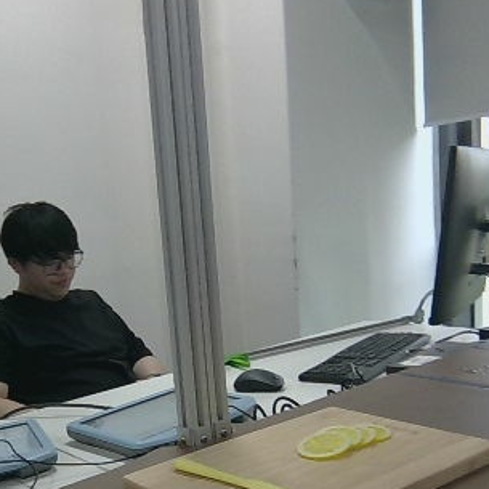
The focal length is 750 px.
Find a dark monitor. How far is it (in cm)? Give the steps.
Location: (473, 170)
Opposite edges: (459, 316), (478, 147)
Span in the image = sqrt((478 - 459)^2 + (316 - 147)^2) = 170 px
Actual span ≈ 32.0 cm
Distance from the camera = focal length * actual span / span in the image = 750 * 32.0 / 170 = 141.2 cm
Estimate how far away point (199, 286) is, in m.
0.886
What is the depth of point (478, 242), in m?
1.490
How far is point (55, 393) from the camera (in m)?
1.975
